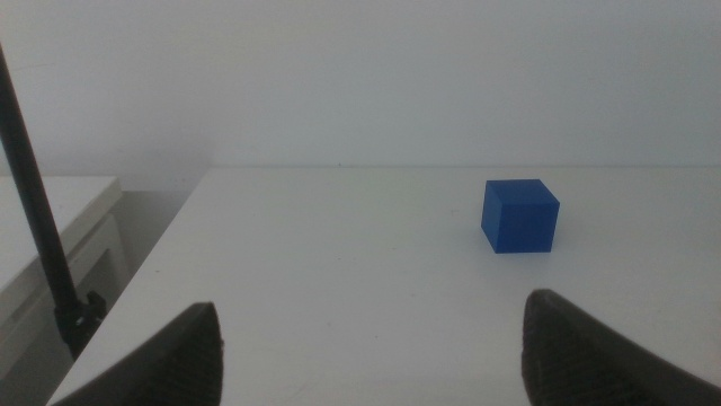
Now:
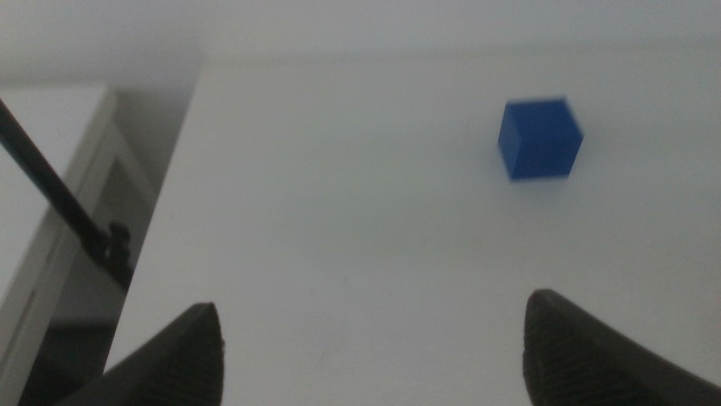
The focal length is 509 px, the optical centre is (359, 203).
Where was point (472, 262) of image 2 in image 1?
[460, 313]
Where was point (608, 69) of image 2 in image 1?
[578, 180]
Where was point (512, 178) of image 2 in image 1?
[496, 252]
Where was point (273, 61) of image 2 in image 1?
[273, 166]
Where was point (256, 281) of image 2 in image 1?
[236, 323]
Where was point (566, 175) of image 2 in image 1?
[547, 252]
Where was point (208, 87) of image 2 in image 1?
[211, 181]
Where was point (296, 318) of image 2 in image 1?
[275, 356]
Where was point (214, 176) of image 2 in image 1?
[206, 241]
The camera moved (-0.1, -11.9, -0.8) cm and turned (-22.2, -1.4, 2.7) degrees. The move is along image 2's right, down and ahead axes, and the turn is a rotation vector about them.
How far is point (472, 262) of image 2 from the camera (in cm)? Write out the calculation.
In image 1: (460, 313)
Lens distortion: small
With the camera's turn undone = (460, 313) rotated by (22.2, 1.4, -2.7) degrees = (473, 108)
Shift in y = 108 − 262 = -154 px
Pixels from centre = 108 − 203 = -95 px
Depth = (focal length × move down − pixels from centre × move ahead) ÷ shift = (509 × (-11.9) − (-95) × (-0.8)) ÷ (-154) = (-6057.1 − 76) ÷ (-154) = -6133.1 ÷ (-154) = 39.8 cm
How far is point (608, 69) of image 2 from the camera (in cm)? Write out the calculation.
In image 1: (578, 180)
Lens distortion: small
With the camera's turn undone = (578, 180) rotated by (22.2, 1.4, -2.7) degrees = (611, -46)
Shift in y = -46 − 69 = -115 px
Pixels from centre = -46 − 203 = -249 px
Depth = (focal length × move down − pixels from centre × move ahead) ÷ shift = (509 × (-11.9) − (-249) × (-0.8)) ÷ (-115) = (-6057.1 − 199.2) ÷ (-115) = -6256.3 ÷ (-115) = 54.4 cm
